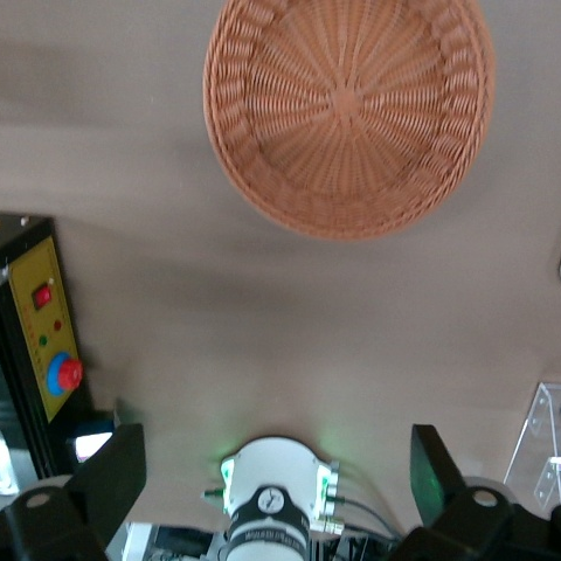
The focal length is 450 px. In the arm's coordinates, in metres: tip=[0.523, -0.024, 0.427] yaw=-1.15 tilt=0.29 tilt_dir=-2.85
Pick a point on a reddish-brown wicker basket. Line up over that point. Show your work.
Reddish-brown wicker basket: pixel (350, 105)
Going straight down, the gripper lands at: (315, 179)
Error right in the image ≈ 0.039 m
Error up in the image ≈ 0.081 m
Image right, in the arm's axes = (cos(yaw), sin(yaw)) = (cos(-1.15), sin(-1.15)) = (0.408, -0.913)
Image up, in the arm's axes = (-sin(yaw), cos(yaw)) = (0.913, 0.408)
Move = error right × image right + error up × image up = 0.039 × (0.408, -0.913) + 0.081 × (0.913, 0.408) = (0.090, -0.003) m
New position = tip + move = (0.523, -0.024) + (0.090, -0.003) = (0.613, -0.027) m
Length of the move = √(0.090² + (-0.003)²) = 0.090 m
Lined up already (within 0.02 m)? 0.090 ≥ 0.02, so no
